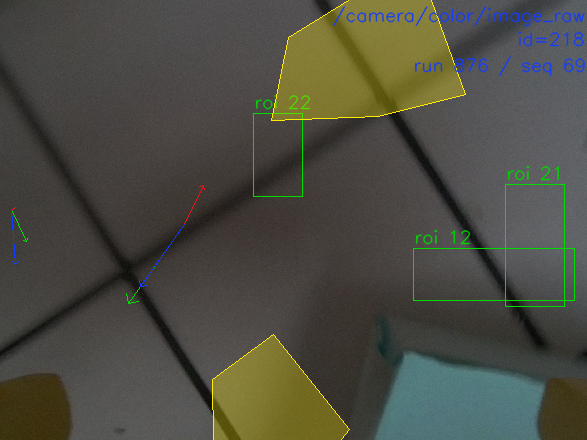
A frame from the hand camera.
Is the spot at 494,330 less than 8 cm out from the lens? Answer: No.
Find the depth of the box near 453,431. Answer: The photo places the box near 453,431 at a depth of 15.4 cm.
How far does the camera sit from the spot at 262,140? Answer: The depth at the spot at 262,140 is 15.6 cm.
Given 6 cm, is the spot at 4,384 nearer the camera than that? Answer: No.
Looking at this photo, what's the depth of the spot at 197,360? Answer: From where the picture was taken, the spot at 197,360 is about 16.1 cm away.
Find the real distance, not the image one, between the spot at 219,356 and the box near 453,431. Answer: Measured in 3D, the distance from the spot at 219,356 to the box near 453,431 is 7.9 cm.
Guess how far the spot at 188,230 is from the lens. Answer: Along the camera's viewing axis, the spot at 188,230 is 16.0 cm out.
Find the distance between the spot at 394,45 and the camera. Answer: The depth at the spot at 394,45 is 15.1 cm.
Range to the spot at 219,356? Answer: The depth at the spot at 219,356 is 16.0 cm.
